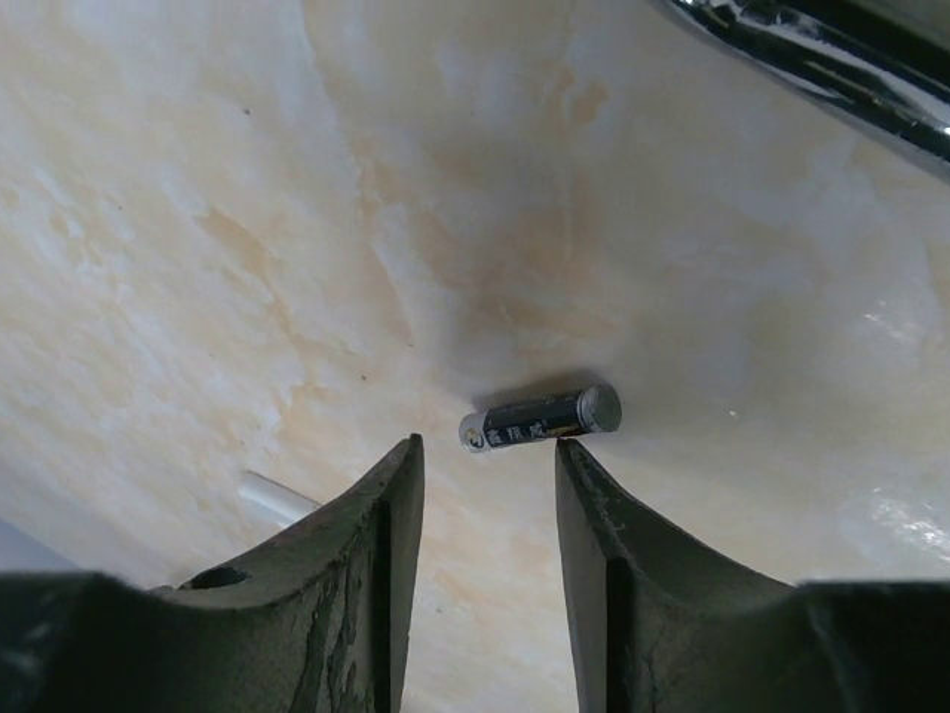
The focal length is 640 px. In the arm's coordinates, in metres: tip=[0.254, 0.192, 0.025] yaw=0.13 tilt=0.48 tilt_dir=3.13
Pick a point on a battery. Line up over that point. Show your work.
Battery: pixel (578, 412)
Going straight down, the gripper lands at: (500, 432)
Gap right in the picture ≈ 0.017 m
Gap up in the picture ≈ 0.016 m
Picture right, in the arm's axes = (cos(yaw), sin(yaw)) = (cos(0.13), sin(0.13)) = (0.992, 0.130)
Picture up, in the arm's axes = (-sin(yaw), cos(yaw)) = (-0.130, 0.992)
Move = gap right * picture right + gap up * picture up = 0.017 * (0.992, 0.130) + 0.016 * (-0.130, 0.992) = (0.015, 0.018) m
Target = tip + move = (0.254, 0.192) + (0.015, 0.018) = (0.269, 0.210) m
Distance to move = sqrt(0.015^2 + 0.018^2) = 0.023 m
Already lined up (within 0.02 m)? 0.023 >= 0.02, so no
